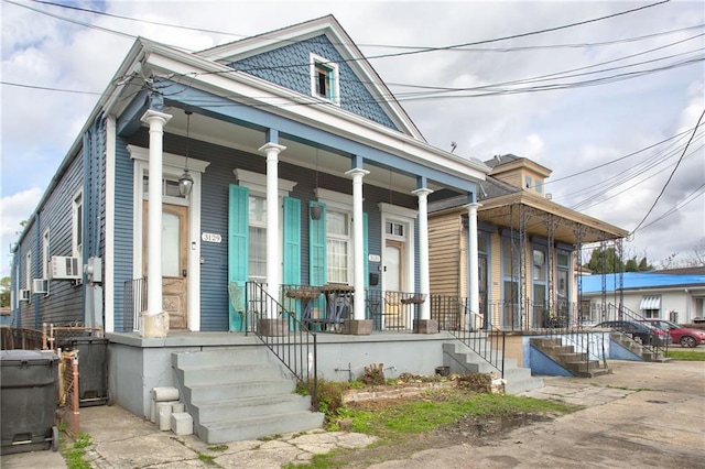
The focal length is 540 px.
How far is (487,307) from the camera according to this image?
51.2 ft

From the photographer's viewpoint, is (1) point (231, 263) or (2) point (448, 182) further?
(2) point (448, 182)

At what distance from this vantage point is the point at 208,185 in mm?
9219

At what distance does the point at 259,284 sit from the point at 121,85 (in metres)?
3.33

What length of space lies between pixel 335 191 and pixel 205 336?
4.86 metres

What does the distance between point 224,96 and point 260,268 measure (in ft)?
11.0

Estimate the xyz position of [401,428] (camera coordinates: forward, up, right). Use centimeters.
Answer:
(611, -219, 55)

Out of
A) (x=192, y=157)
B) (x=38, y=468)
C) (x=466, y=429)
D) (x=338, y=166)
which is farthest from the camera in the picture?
(x=338, y=166)

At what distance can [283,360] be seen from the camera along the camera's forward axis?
276 inches

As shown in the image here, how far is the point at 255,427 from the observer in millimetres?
5578

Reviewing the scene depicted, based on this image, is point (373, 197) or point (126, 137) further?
point (373, 197)

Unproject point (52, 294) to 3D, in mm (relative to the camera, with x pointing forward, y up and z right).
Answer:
(11453, -1269, -6347)

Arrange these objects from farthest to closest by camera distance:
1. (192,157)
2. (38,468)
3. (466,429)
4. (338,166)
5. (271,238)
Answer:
1. (338,166)
2. (192,157)
3. (271,238)
4. (466,429)
5. (38,468)

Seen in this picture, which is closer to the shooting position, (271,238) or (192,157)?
(271,238)

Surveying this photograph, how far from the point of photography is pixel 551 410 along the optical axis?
24.7 feet

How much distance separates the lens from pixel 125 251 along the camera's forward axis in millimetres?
8125

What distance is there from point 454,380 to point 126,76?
6.60 metres

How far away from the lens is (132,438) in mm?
5379

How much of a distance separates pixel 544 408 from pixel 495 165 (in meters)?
12.1

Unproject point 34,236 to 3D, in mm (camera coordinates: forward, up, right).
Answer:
(14984, -46, -8792)

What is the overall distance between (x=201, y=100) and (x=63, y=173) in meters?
5.41

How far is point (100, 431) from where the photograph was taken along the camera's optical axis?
5.68 meters

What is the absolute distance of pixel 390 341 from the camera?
8.67 metres
